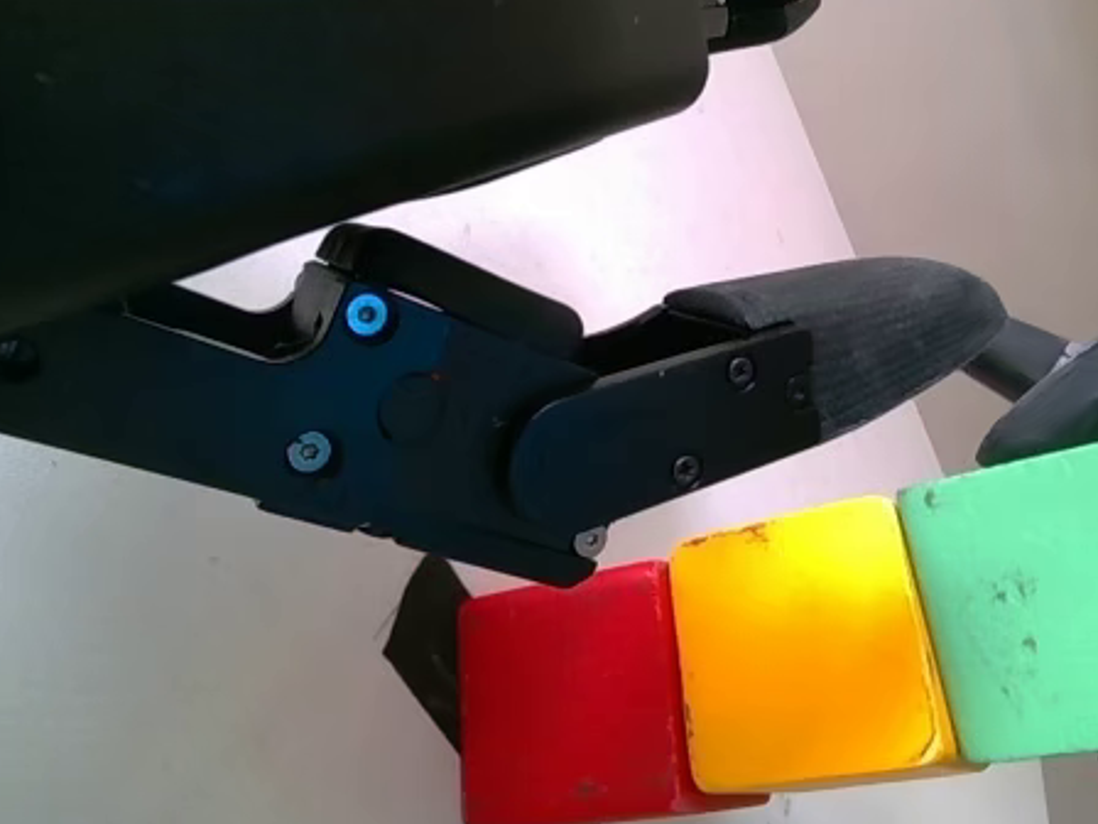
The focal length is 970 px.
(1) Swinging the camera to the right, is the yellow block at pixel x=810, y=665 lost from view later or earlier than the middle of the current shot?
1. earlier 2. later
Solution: 2
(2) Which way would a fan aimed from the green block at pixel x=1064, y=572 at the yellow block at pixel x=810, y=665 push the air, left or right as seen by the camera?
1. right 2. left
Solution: 2
